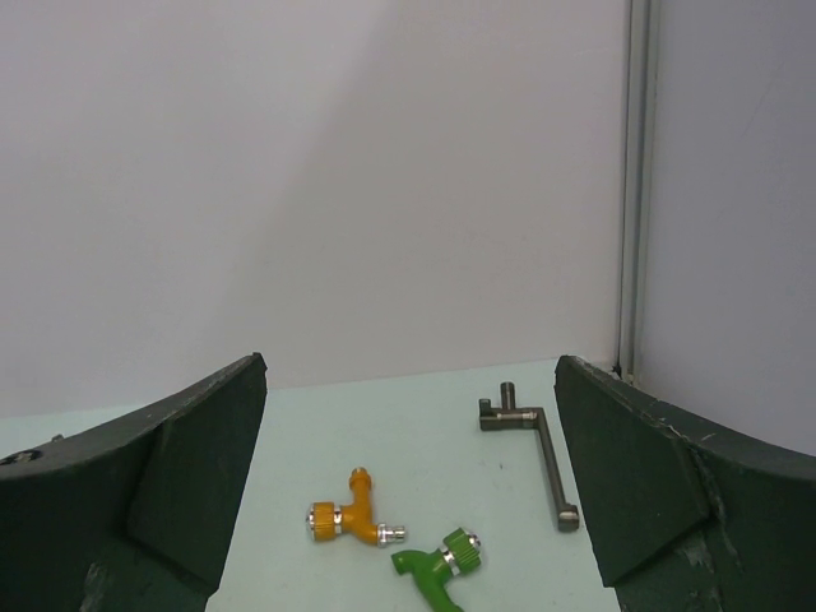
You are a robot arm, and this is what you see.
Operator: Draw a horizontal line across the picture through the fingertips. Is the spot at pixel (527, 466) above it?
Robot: no
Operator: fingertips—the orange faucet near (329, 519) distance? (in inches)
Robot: 17.3 inches
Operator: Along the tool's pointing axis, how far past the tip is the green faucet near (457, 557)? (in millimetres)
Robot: 32 millimetres
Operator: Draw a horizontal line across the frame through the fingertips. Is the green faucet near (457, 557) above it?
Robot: no
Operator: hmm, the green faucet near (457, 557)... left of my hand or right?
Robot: right
